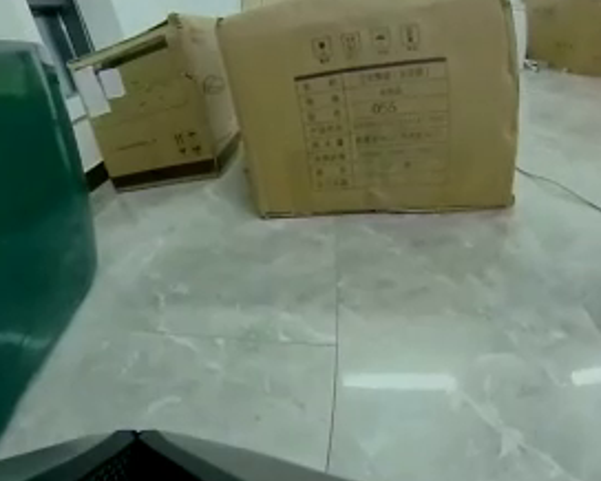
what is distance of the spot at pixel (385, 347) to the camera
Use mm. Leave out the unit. 459
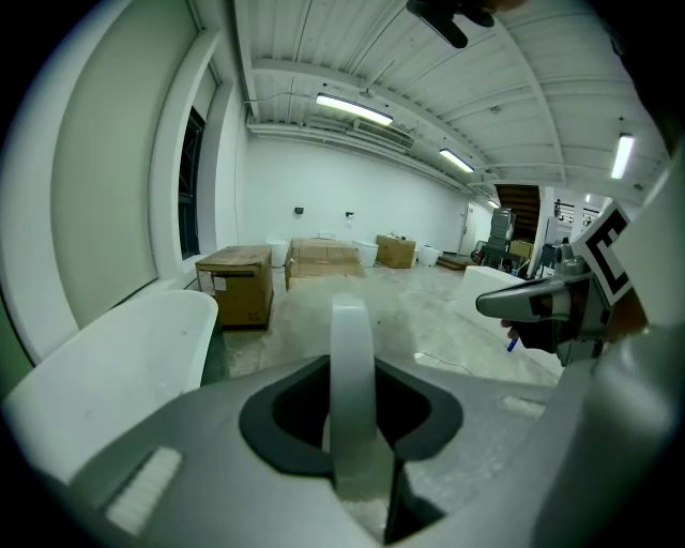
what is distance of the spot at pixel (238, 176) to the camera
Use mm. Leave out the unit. 1956
